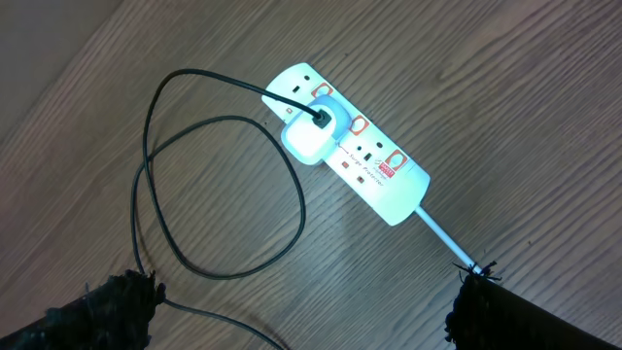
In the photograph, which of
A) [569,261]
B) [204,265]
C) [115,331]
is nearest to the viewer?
[115,331]

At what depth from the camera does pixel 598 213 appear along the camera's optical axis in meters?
0.309

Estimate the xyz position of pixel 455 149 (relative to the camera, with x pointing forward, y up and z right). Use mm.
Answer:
(337, 26, 158)

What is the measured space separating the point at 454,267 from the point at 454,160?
0.114m

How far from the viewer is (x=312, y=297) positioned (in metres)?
0.361

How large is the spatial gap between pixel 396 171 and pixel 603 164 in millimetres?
203

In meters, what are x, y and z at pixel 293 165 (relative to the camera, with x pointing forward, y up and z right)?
(0.371, 0.009, -0.017)

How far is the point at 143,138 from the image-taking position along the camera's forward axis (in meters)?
0.407

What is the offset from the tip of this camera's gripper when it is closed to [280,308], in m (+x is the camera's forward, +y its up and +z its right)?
(0.273, -0.124, -0.032)

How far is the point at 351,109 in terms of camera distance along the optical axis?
1.114ft

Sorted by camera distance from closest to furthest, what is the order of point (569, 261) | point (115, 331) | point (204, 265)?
point (115, 331)
point (569, 261)
point (204, 265)

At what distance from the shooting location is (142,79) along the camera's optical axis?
1.373ft

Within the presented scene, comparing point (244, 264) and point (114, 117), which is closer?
point (244, 264)

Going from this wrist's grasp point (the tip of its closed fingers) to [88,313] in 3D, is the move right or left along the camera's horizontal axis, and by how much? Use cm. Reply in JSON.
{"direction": "left", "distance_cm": 4.6}

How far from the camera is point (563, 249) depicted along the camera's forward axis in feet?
1.029

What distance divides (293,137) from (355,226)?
12.3 cm

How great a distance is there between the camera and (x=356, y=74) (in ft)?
1.185

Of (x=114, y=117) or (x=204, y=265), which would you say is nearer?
(x=204, y=265)

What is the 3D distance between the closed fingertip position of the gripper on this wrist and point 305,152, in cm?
22.5

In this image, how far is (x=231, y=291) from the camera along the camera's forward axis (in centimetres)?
38.1

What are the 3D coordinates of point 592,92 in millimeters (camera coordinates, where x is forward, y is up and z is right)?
(314, 81, 285)

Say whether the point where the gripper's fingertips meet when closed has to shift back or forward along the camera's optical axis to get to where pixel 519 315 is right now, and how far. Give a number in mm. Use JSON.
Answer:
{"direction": "back", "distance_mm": 25}

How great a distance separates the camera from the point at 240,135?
38.7 cm

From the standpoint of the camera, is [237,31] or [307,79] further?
[237,31]

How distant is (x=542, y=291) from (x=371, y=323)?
0.578 ft

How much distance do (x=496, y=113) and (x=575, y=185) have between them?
0.343ft

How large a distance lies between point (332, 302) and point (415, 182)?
16.4 centimetres
